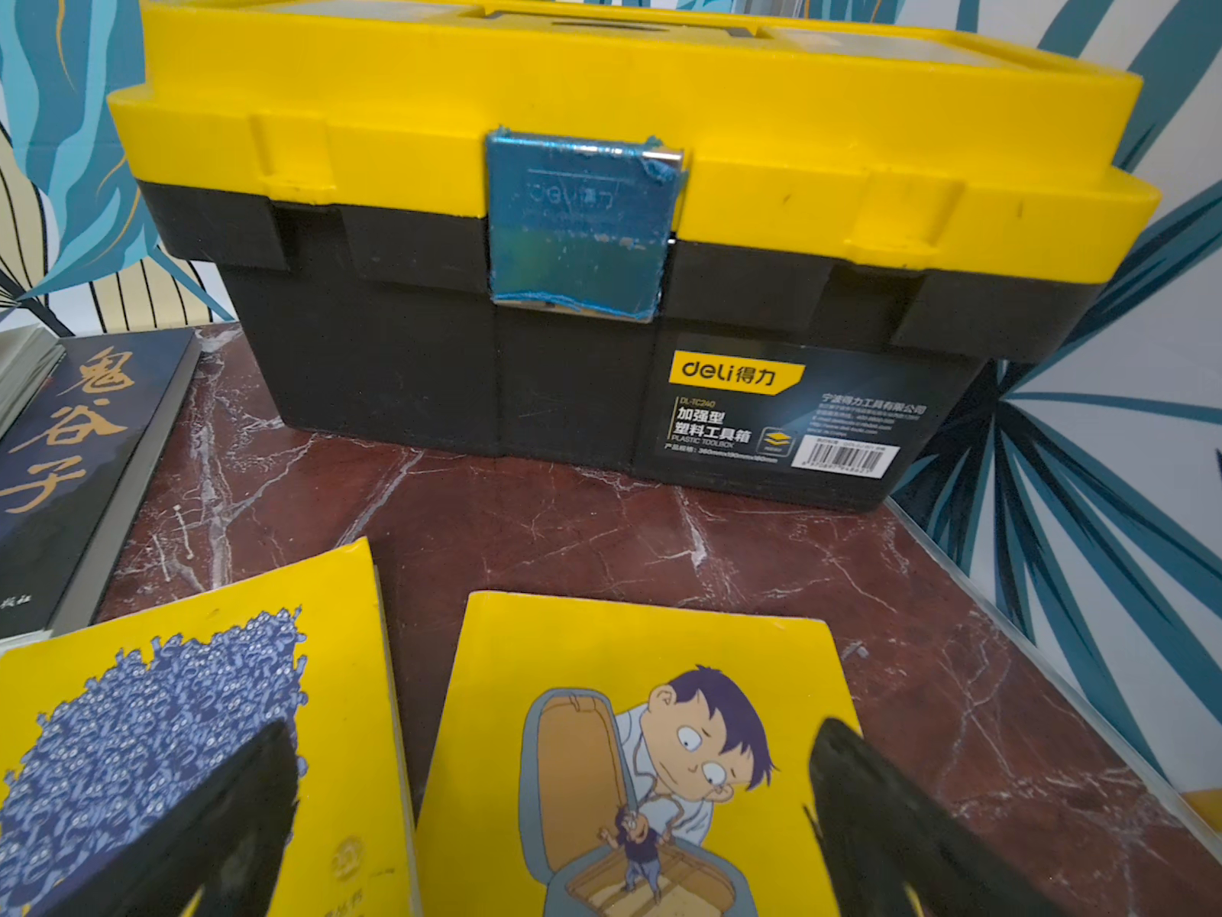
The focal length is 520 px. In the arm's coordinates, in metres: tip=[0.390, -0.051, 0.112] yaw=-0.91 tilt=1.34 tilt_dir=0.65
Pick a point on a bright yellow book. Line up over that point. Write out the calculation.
Bright yellow book: pixel (101, 717)
Where the gripper would land: (541, 879)
Gap right in the image ≈ -0.150 m
Gap up in the image ≈ 0.038 m
Image right, in the arm's axes = (cos(yaw), sin(yaw)) = (cos(-0.91), sin(-0.91)) = (0.614, -0.790)
Image up, in the arm's axes = (-sin(yaw), cos(yaw)) = (0.790, 0.614)
Move = gap right × image right + gap up × image up = -0.150 × (0.614, -0.790) + 0.038 × (0.790, 0.614) = (-0.062, 0.142) m
Goal = tip + move = (0.390, -0.051) + (-0.062, 0.142) = (0.328, 0.091) m
Length of the move = √((-0.062)² + 0.142²) = 0.155 m
Lined up already (within 0.02 m)? 0.155 ≥ 0.02, so no
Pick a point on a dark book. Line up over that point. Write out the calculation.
Dark book: pixel (5, 578)
Where the gripper would land: (541, 879)
Gap right in the image ≈ -0.217 m
Gap up in the image ≈ 0.085 m
Image right, in the arm's axes = (cos(yaw), sin(yaw)) = (cos(-0.91), sin(-0.91)) = (0.614, -0.790)
Image up, in the arm's axes = (-sin(yaw), cos(yaw)) = (0.790, 0.614)
Move = gap right × image right + gap up × image up = -0.217 × (0.614, -0.790) + 0.085 × (0.790, 0.614) = (-0.066, 0.224) m
Goal = tip + move = (0.390, -0.051) + (-0.066, 0.224) = (0.324, 0.173) m
Length of the move = √((-0.066)² + 0.224²) = 0.234 m
Lined up already (within 0.02 m)? 0.234 ≥ 0.02, so no
